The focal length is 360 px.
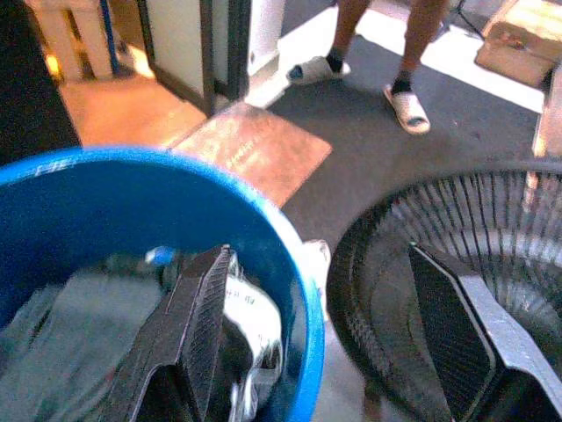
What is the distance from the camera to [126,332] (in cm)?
32.1

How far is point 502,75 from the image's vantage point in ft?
4.831

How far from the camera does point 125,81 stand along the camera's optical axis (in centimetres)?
118.3

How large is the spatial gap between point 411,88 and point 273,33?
1.654 ft

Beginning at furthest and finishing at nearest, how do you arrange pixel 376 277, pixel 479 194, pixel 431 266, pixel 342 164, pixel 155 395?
pixel 342 164
pixel 376 277
pixel 479 194
pixel 431 266
pixel 155 395

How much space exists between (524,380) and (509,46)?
5.678 ft

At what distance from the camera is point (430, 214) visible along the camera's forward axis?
0.919 ft

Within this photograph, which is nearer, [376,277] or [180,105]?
[376,277]

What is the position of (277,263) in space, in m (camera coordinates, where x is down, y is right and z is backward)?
(0.047, -0.002, -0.304)

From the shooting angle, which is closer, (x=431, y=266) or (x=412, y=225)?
(x=431, y=266)

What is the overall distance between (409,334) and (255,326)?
5.51 inches

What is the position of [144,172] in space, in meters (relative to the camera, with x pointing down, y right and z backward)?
(-0.032, -0.123, -0.323)

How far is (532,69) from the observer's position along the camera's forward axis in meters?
1.411

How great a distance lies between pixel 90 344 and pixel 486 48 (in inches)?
67.21

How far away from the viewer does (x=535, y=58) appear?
1382 mm

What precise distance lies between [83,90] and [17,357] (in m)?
1.068

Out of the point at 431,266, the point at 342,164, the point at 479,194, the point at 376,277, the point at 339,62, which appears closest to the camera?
the point at 431,266

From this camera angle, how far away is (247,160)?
1.002 meters

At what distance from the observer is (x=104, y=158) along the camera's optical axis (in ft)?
1.012

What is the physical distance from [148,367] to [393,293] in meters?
0.288

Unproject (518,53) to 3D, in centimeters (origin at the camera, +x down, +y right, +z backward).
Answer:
(-61.6, 95.1, -139.8)

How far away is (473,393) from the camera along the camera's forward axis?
0.073 metres

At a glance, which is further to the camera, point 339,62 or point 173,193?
point 339,62
